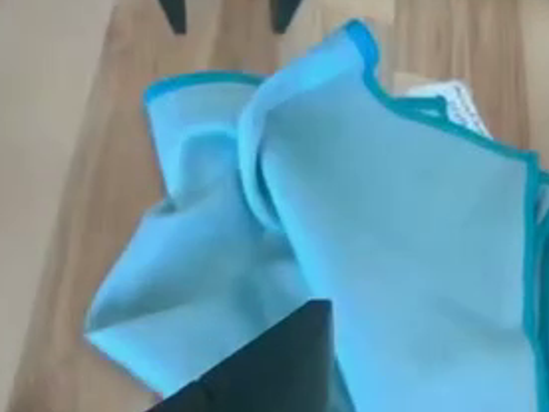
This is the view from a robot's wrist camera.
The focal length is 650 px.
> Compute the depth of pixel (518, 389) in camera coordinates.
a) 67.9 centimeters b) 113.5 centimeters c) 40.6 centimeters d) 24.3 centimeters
d
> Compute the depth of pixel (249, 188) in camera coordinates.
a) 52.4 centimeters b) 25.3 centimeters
b
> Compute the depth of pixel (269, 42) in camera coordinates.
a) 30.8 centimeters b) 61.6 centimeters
a
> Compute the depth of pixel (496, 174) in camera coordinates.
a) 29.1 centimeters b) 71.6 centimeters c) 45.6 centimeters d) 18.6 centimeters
a
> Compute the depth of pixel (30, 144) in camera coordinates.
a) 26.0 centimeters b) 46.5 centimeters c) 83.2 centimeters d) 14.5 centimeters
a
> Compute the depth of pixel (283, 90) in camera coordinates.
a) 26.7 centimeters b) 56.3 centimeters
a
